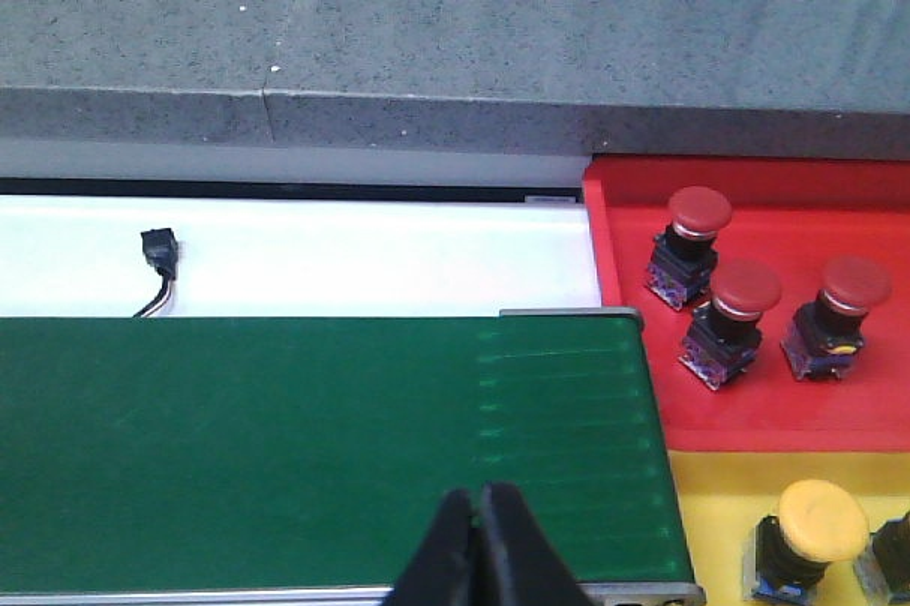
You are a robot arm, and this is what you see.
* **remaining stroke from the jaw tips to the red button at [744, 285]:** 0.292 meters
* **side shift to align with the red-capped button at [700, 210]:** right 0.129 meters
* **the red button at [744, 285] left or right of hand:** right
